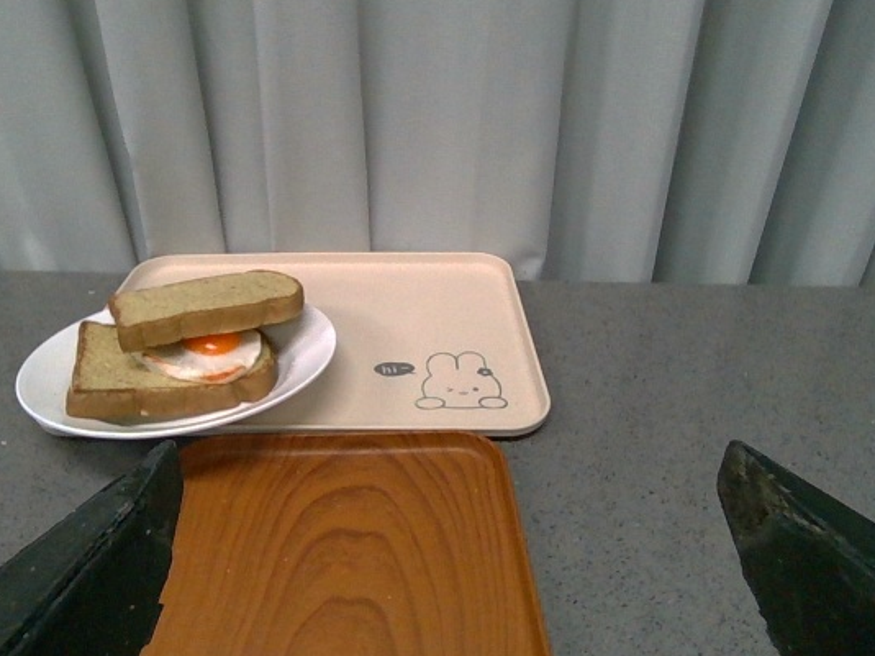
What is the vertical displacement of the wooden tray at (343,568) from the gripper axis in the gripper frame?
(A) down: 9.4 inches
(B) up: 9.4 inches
A
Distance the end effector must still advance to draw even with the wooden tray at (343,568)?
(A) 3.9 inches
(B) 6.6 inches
B
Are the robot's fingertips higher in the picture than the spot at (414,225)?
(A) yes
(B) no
B
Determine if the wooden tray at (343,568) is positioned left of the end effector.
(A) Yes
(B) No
A
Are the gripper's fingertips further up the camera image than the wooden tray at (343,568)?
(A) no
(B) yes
B
